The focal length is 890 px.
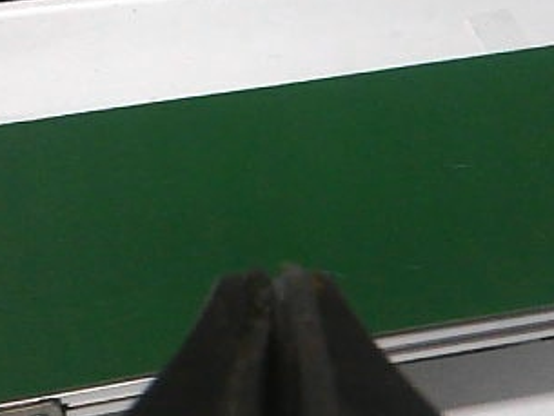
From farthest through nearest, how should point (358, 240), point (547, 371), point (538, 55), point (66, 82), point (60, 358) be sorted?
point (66, 82)
point (538, 55)
point (547, 371)
point (358, 240)
point (60, 358)

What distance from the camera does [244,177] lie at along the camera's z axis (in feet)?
1.324

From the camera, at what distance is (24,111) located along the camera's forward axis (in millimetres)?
531

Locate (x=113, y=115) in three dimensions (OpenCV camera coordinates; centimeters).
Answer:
(-8.0, -4.5, 43.0)

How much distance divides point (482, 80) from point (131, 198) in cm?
18.2

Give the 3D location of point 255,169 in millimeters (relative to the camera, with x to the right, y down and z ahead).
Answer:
(-10, -17, 406)

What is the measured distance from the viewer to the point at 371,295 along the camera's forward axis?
0.362 meters

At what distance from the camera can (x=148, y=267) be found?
0.373 m

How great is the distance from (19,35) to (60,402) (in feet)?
1.025

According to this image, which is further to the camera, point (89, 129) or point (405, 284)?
point (89, 129)

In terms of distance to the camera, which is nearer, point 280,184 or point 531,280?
point 531,280

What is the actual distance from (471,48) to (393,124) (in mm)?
164

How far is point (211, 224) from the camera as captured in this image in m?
0.387

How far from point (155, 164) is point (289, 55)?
179 millimetres

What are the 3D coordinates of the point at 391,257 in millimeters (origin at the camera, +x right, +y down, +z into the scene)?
(48, 20, 374)

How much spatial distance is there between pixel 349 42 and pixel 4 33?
0.742ft

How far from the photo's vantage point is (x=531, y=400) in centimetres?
40.8

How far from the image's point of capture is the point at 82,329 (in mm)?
355

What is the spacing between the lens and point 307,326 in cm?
9.9

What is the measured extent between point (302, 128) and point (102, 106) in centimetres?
16.2

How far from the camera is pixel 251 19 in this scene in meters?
0.582

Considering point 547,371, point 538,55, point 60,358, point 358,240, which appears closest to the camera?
point 60,358

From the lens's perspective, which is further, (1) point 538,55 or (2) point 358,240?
(1) point 538,55
